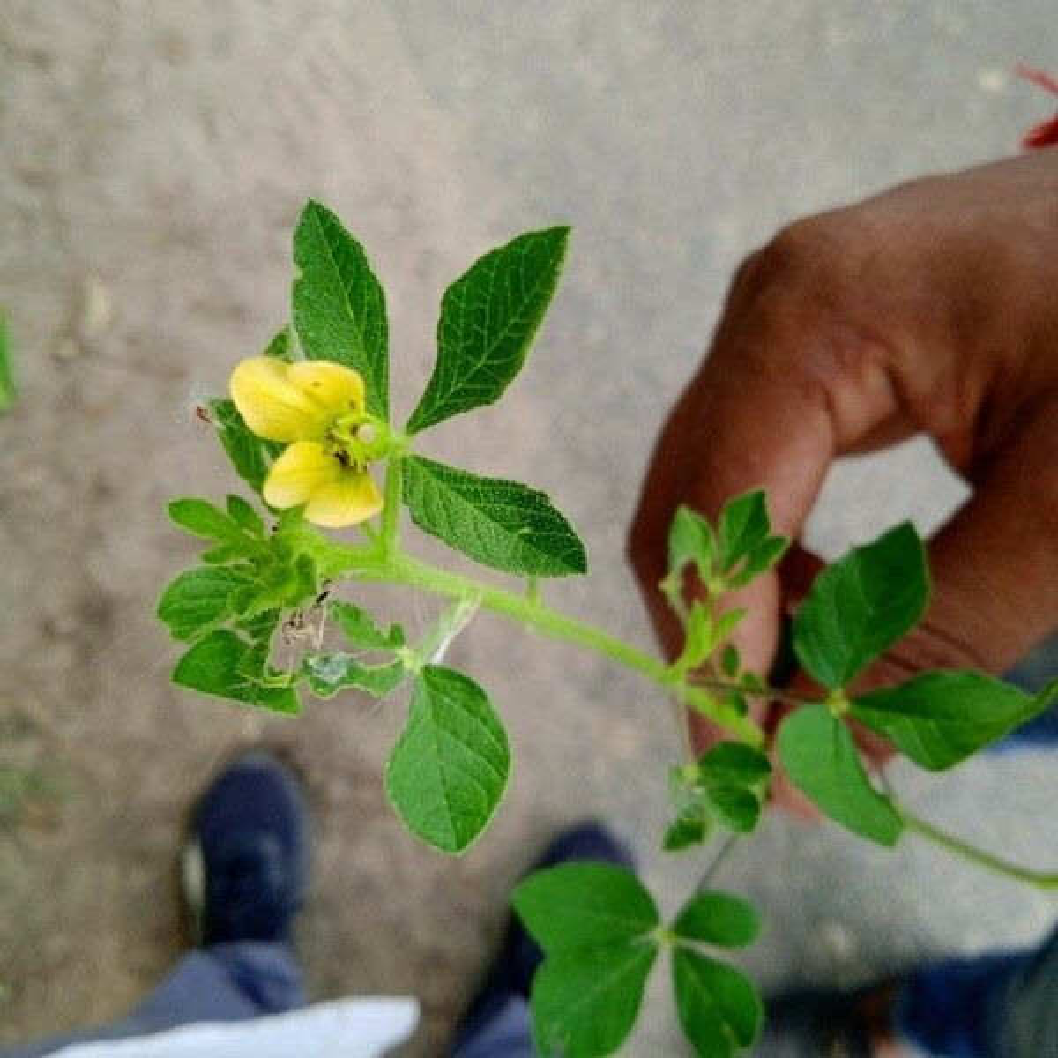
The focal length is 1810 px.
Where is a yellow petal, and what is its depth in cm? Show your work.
Location: (274, 401)
Opposite edges: (235, 367), (320, 436)
Apparent size = sqrt((320 - 235)**2 + (436 - 367)**2) = 109 px
Real size ~ 1.7 cm
Depth = focal length * real size / apparent size = 1810 * 1.7 / 109 = 28.2 cm
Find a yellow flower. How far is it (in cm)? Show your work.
Location: (312, 436)
Opposite edges: (268, 357), (360, 521)
Apparent size = sqrt((360 - 268)**2 + (521 - 357)**2) = 188 px
Real size ~ 3.0 cm
Depth = focal length * real size / apparent size = 1810 * 3.0 / 188 = 28.9 cm
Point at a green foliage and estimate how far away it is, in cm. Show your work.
Location: (341, 304)
Opposite edges: (305, 205), (381, 418)
Apparent size = sqrt((381 - 305)**2 + (418 - 205)**2) = 226 px
Real size ~ 3.6 cm
Depth = focal length * real size / apparent size = 1810 * 3.6 / 226 = 28.8 cm
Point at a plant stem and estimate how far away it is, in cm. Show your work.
Location: (549, 626)
Opposite edges: (358, 552), (760, 732)
Apparent size = sqrt((760 - 358)**2 + (732 - 552)**2) = 440 px
Real size ~ 8.3 cm
Depth = focal length * real size / apparent size = 1810 * 8.3 / 440 = 34.1 cm
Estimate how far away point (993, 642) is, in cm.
42.1
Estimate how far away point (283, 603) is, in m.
0.292
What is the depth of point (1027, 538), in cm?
41.1
